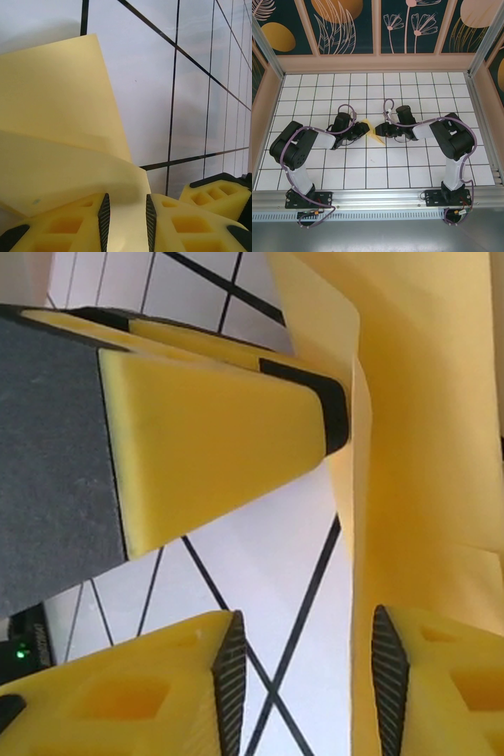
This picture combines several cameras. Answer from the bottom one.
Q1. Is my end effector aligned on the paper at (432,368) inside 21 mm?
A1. nope

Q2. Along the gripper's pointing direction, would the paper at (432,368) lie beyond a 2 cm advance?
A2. yep

